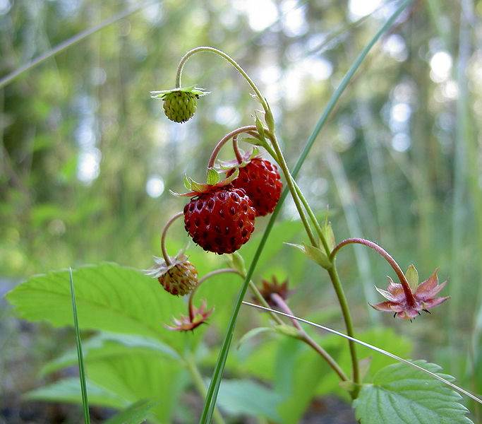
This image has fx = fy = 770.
how far away is the red strawberry at [220, 219] from the camera in this shot
[A] 7.1 cm
[B] 2.1 cm
[C] 13.0 cm
[D] 3.8 cm
C
Distance of the green stem at [347, 326] from the lens?
[A] 54.5 cm
[B] 13.6 cm
[C] 109.3 cm
[D] 27.2 cm
B
Which is closest to the camera between the spot at pixel [45, 304] and the spot at pixel [411, 309]?
[A] the spot at pixel [45, 304]
[B] the spot at pixel [411, 309]
B
The spot at pixel [101, 273] is how far from the camera?
[A] 7.5 cm
[B] 3.5 cm
[C] 15.8 cm
C
